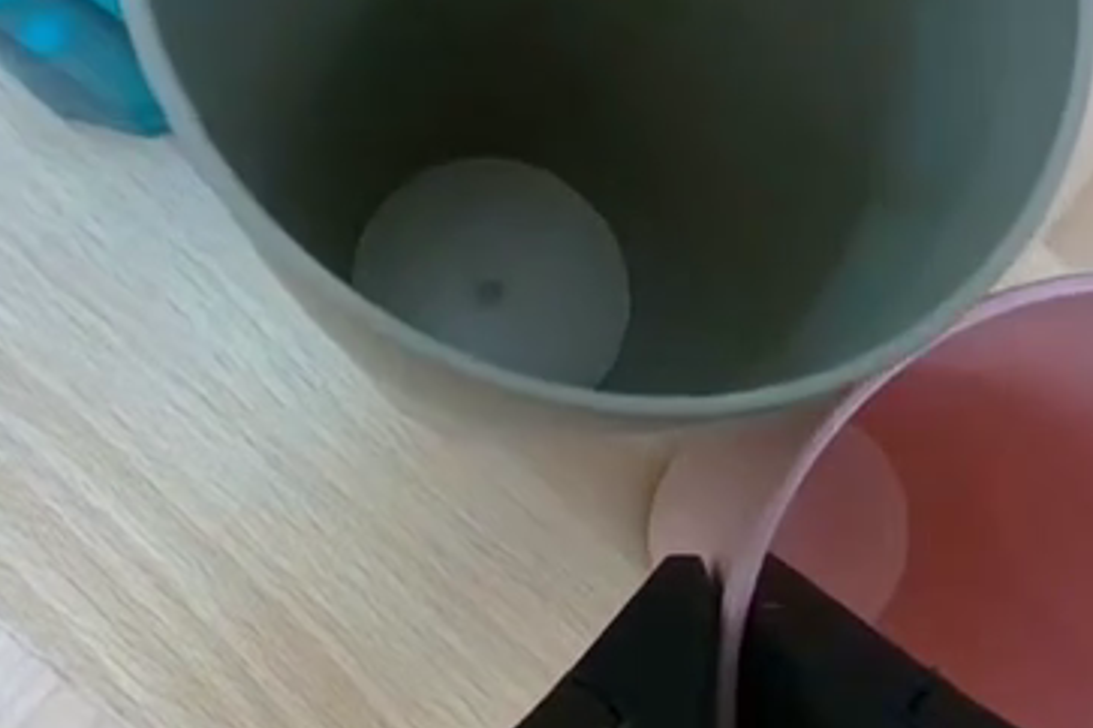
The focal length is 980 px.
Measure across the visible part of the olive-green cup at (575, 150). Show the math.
Real size ~ 6.4 cm
Endpoints: (185, 150), (1070, 150)
Apparent size = 1070 - 185 = 885 px
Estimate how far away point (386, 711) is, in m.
0.187
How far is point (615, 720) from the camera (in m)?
0.067
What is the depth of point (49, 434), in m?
0.178
